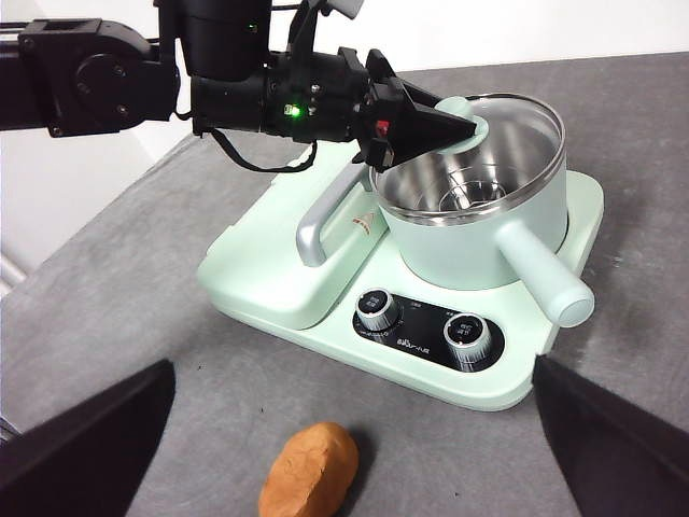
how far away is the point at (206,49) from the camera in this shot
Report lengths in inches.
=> approx. 11.8 in
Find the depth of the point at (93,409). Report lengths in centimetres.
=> approx. 9.4 cm
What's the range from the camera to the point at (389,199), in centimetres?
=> approx. 40.9 cm
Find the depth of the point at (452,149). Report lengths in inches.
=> approx. 14.9 in
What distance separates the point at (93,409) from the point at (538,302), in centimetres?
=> approx. 28.0 cm
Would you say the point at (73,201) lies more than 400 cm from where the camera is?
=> no
